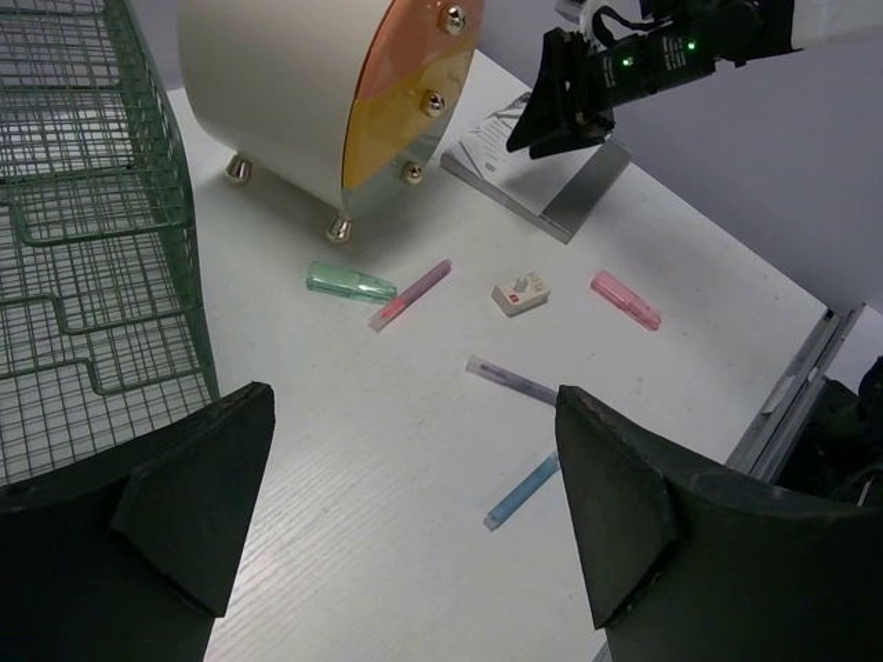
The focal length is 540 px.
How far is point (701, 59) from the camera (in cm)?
45.0
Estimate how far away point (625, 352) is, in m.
0.56
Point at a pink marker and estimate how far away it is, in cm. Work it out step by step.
Position in the image: (604, 283)
Endpoints: (595, 277), (660, 326)
Size in pixels = sqrt((660 - 595)^2 + (326 - 277)^2) = 81 px
True size: about 8.7 cm
Distance from the camera = focal length * true size / size in pixels = 540 * 8.7 / 81 = 58.0 cm
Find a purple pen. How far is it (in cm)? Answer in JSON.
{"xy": [393, 309], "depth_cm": 51.1}
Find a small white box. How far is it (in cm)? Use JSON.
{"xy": [526, 293], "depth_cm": 54.9}
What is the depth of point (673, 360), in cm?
56.6
